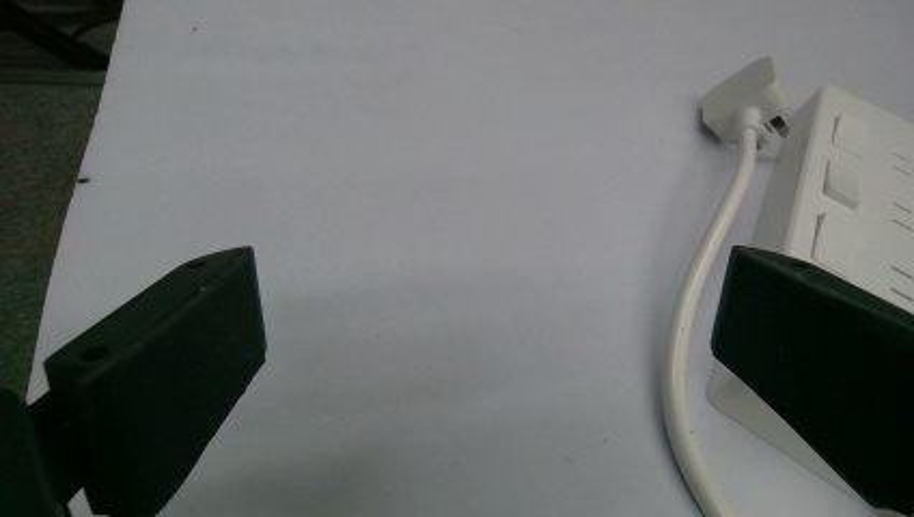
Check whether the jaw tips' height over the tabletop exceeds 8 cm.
no

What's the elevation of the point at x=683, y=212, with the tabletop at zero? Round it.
0 cm

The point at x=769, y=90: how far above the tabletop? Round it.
3 cm

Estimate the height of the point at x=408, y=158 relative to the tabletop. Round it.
0 cm

